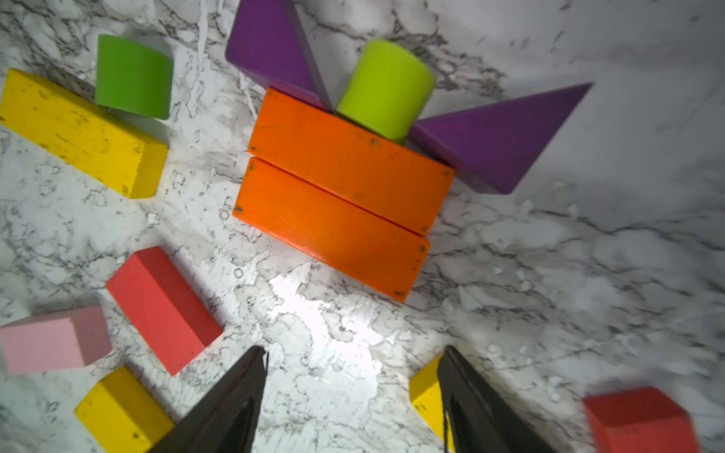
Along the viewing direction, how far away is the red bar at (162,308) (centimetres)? 13.3 cm
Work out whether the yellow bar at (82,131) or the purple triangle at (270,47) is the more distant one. The yellow bar
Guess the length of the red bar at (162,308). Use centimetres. 6.0 cm
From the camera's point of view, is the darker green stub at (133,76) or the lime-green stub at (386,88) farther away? The darker green stub
